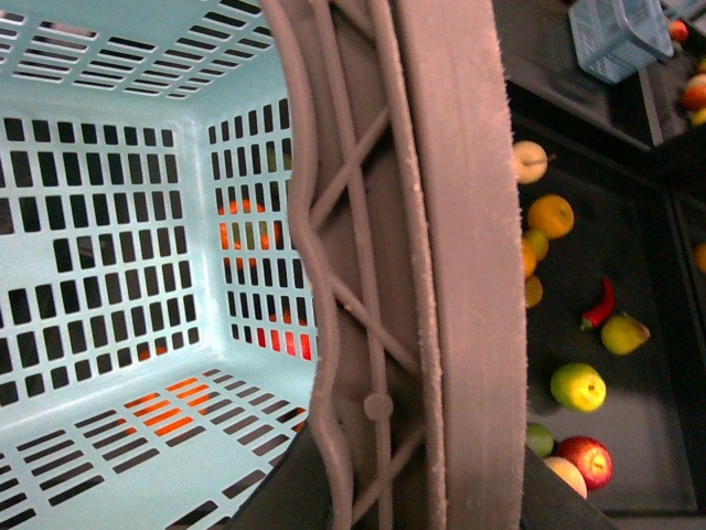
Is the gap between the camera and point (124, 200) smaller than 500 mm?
Yes
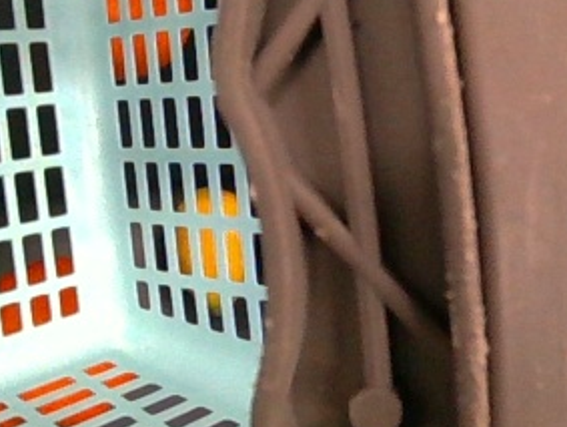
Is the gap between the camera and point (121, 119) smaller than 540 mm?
Yes
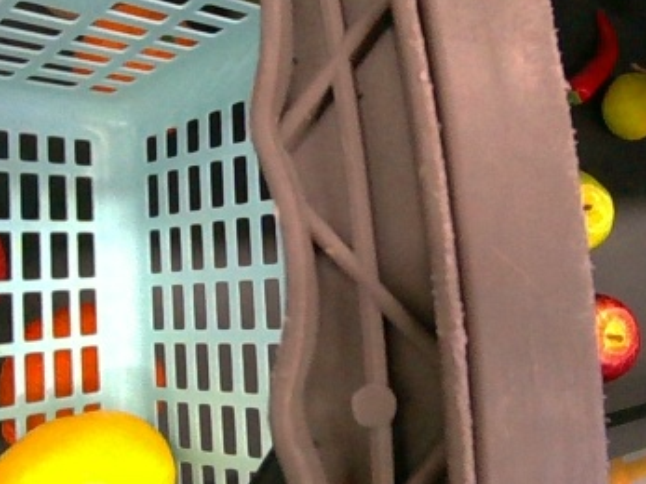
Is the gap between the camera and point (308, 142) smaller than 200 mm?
Yes
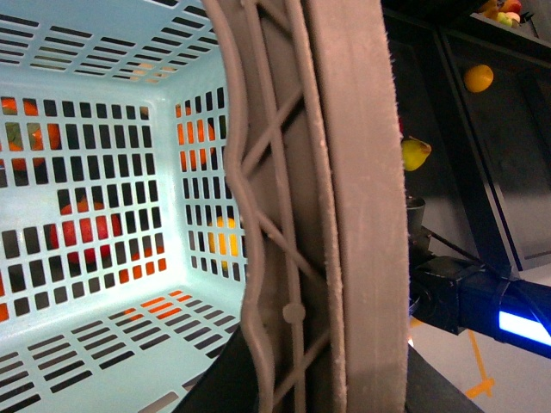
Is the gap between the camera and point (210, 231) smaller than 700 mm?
Yes
